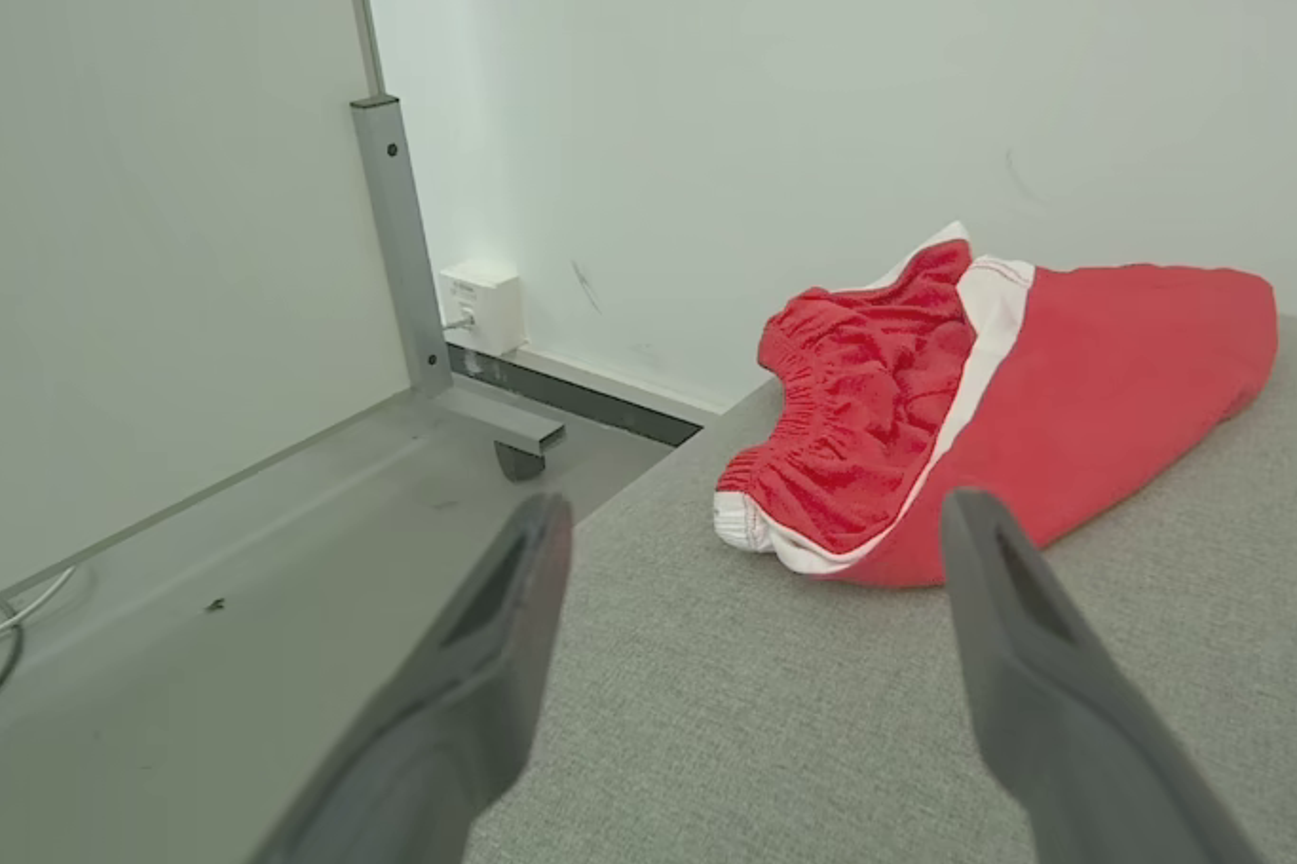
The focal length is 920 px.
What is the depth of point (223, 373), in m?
0.826
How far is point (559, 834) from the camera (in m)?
0.258
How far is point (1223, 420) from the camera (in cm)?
38.5
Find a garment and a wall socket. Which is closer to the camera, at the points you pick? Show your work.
Garment: at (1011, 376), depth ≈ 39.1 cm
Wall socket: at (479, 281), depth ≈ 105.8 cm
Depths: 39.1 < 105.8
Answer: garment
